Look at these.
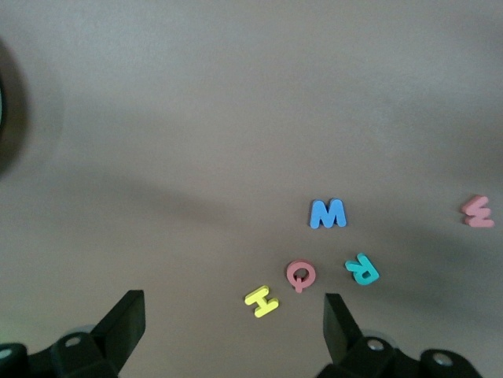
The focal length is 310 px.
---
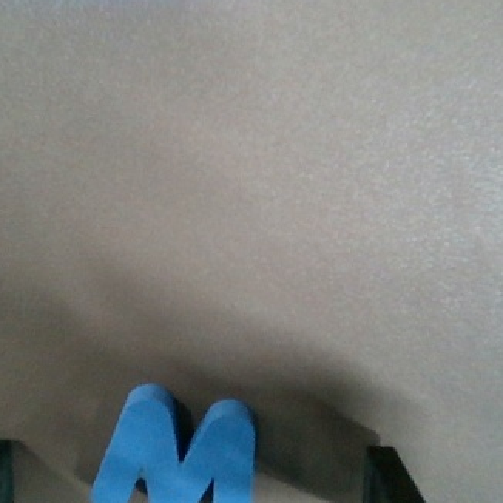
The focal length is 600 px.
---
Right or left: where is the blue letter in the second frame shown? Left.
